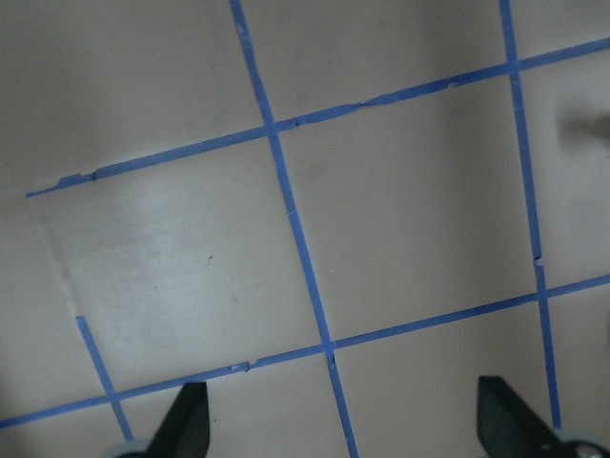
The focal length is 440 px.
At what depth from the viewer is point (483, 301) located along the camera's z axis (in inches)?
18.91

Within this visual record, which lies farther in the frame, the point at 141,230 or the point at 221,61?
the point at 141,230

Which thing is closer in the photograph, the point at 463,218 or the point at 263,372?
the point at 463,218

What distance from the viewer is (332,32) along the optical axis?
408 mm

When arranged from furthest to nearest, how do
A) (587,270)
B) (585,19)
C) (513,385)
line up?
1. (513,385)
2. (587,270)
3. (585,19)

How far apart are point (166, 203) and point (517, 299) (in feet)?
1.259

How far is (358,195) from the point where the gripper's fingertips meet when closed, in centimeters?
30.4

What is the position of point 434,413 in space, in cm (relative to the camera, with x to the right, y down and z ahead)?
(14.7, 21.4, 51.3)

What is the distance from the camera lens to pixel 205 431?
0.465ft

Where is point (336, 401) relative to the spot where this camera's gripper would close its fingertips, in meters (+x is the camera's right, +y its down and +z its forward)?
(0.022, 0.138, 0.345)

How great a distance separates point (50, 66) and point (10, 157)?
0.318ft

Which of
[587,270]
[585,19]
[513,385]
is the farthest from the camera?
[513,385]

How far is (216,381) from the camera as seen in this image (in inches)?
19.43

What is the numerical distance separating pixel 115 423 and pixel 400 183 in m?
0.413

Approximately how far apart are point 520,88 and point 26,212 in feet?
1.639

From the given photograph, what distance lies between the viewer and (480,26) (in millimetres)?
411

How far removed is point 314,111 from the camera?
425 mm

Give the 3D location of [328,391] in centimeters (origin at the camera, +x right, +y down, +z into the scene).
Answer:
(2.4, 18.4, 50.2)

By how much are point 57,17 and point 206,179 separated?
19.4cm

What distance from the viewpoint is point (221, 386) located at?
49.5cm

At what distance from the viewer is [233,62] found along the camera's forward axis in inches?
16.23

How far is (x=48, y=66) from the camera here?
0.408 metres

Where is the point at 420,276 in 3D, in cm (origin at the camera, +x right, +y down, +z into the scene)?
(12.1, 5.0, 47.0)

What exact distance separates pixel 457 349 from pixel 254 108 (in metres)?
0.338

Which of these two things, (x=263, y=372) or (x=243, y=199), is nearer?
(x=243, y=199)

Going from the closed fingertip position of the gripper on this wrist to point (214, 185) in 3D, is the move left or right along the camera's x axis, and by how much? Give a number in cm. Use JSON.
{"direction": "left", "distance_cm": 10.3}

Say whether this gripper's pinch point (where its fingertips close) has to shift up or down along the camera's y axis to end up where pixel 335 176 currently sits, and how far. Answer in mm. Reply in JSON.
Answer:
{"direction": "up", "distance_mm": 109}
